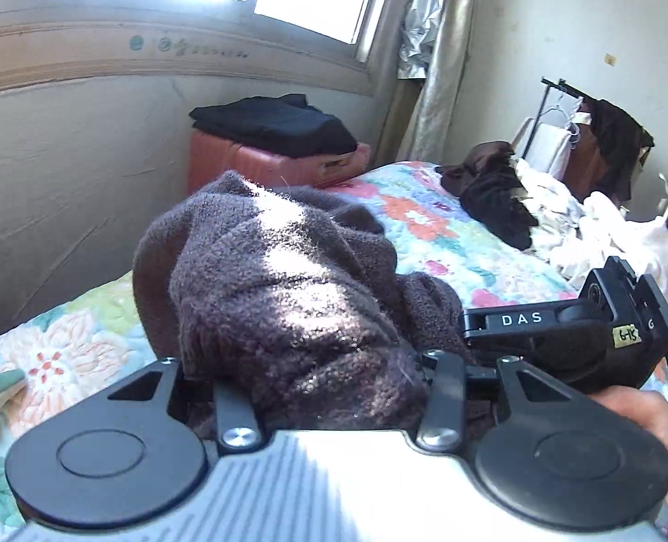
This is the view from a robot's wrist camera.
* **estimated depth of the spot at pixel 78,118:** 45 centimeters
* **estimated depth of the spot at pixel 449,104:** 132 centimeters
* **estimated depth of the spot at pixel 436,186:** 94 centimeters
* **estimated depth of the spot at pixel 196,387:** 9 centimeters
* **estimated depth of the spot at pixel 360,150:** 87 centimeters
